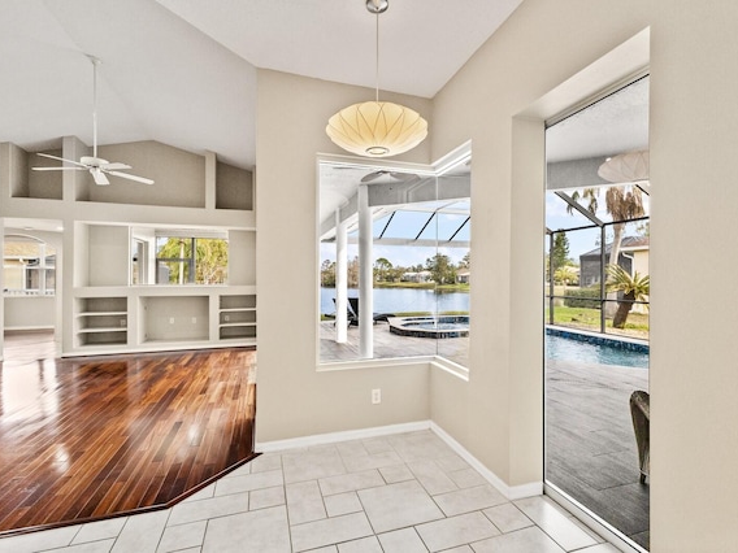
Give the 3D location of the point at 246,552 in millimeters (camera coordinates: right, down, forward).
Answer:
(-614, 1392, 1922)

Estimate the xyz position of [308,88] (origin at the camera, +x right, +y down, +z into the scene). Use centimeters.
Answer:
(-49, -154, 311)

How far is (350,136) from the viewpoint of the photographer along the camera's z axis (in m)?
2.29

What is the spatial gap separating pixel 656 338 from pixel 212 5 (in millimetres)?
2976

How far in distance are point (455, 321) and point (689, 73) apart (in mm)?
2272

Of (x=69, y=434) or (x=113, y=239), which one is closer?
(x=69, y=434)

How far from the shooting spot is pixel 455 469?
2703mm

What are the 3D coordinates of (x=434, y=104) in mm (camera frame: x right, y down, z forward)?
(602, -1561, 3389)

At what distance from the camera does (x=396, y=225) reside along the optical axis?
11.7 ft

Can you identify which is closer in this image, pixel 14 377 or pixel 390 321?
pixel 390 321

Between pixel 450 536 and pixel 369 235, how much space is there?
2.40 meters

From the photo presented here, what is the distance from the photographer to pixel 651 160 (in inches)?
59.0

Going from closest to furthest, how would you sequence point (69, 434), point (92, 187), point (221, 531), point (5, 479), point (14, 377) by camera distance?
1. point (221, 531)
2. point (5, 479)
3. point (69, 434)
4. point (14, 377)
5. point (92, 187)

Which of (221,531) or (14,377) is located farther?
(14,377)

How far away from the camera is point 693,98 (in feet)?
4.36

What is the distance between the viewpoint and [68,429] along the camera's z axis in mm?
3653

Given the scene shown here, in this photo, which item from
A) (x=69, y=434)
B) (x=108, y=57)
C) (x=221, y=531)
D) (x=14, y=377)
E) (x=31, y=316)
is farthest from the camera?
(x=31, y=316)

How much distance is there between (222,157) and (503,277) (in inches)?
274

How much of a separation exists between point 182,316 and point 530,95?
794 cm

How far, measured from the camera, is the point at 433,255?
11.6 ft

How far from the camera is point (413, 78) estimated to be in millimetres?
3081

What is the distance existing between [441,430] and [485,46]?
3.02 metres

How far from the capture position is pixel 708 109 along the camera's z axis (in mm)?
1273
